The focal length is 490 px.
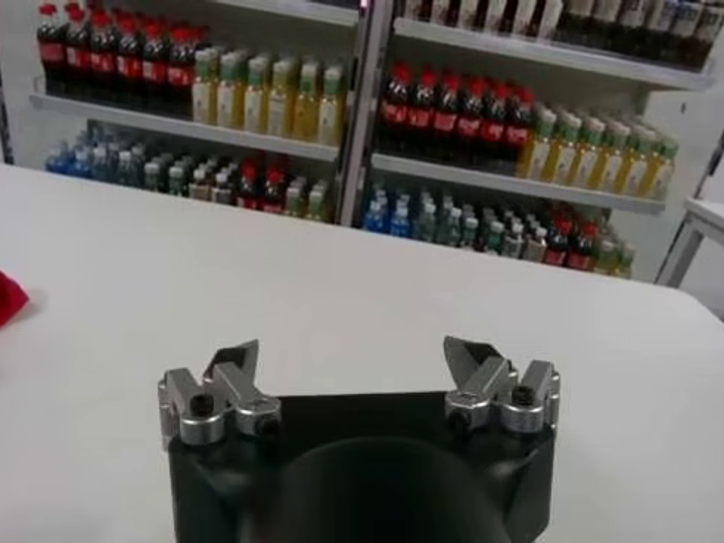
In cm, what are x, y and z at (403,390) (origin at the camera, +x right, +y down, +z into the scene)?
(3.2, 9.3, 38.1)

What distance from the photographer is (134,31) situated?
1352mm

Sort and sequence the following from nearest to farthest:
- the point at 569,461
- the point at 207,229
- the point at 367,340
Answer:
the point at 569,461 < the point at 367,340 < the point at 207,229

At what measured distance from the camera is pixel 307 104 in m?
1.39

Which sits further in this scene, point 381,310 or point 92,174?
point 92,174

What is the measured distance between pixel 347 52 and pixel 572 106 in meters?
0.78

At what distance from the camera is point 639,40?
1319 millimetres

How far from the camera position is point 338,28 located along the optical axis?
1592 mm

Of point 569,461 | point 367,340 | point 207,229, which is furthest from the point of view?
point 207,229

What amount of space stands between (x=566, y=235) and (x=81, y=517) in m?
1.49

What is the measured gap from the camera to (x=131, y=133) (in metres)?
1.67

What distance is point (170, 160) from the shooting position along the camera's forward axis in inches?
61.62

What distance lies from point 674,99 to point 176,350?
167.9cm

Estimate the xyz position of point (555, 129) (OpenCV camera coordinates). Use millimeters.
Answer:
(558, -411, 1411)

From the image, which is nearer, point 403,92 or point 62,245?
point 62,245

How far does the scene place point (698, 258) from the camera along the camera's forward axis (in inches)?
84.20

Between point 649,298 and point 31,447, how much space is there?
65.5 centimetres

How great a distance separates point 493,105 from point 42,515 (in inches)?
54.51

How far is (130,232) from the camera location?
1.780ft

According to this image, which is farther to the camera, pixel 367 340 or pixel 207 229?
pixel 207 229

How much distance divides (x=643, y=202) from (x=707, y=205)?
0.20 meters

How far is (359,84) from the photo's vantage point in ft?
4.08

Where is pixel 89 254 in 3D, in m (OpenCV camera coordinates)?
(-0.272, -0.017, 0.485)
